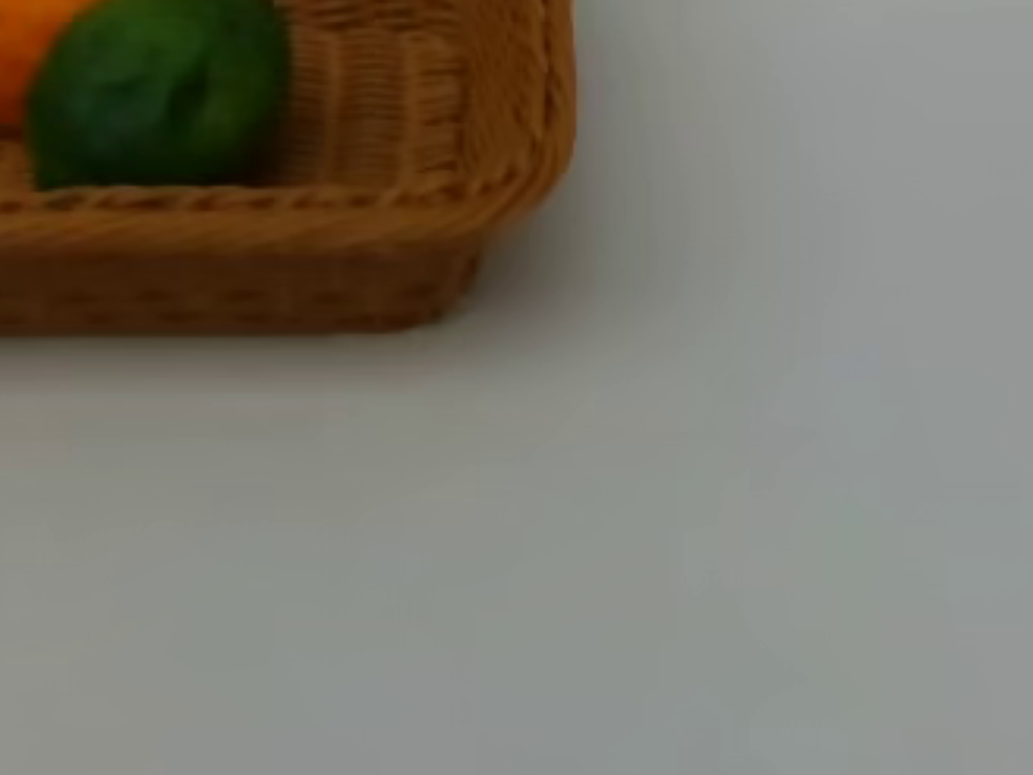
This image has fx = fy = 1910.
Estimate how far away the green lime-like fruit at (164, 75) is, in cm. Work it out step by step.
Real span ≈ 7.1 cm
Edge pixels: (34, 79), (289, 73)
Span in the image = √((289 - 34)² + (79 - 73)²) = 255 px
Distance = focal length · real span / span in the image = 1910 · 7.1 / 255 = 53.2 cm
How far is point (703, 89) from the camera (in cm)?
62.9
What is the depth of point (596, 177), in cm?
60.0
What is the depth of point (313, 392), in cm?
53.8
